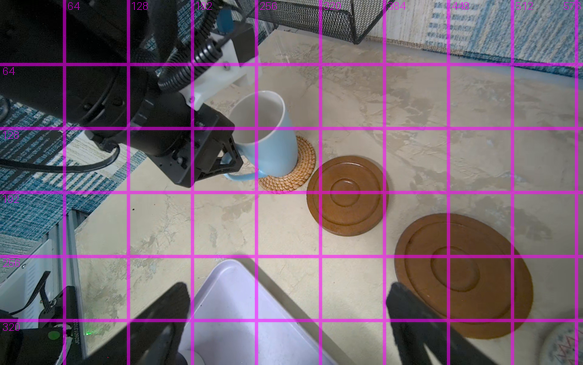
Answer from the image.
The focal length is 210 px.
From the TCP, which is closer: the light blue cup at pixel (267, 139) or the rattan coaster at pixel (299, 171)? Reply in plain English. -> Closer one's the light blue cup.
